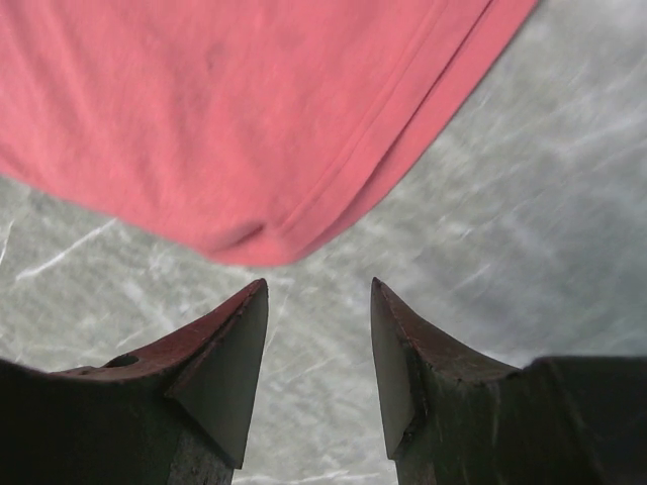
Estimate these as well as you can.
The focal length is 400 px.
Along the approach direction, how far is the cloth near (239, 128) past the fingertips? 0.103 metres
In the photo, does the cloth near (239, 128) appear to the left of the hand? yep
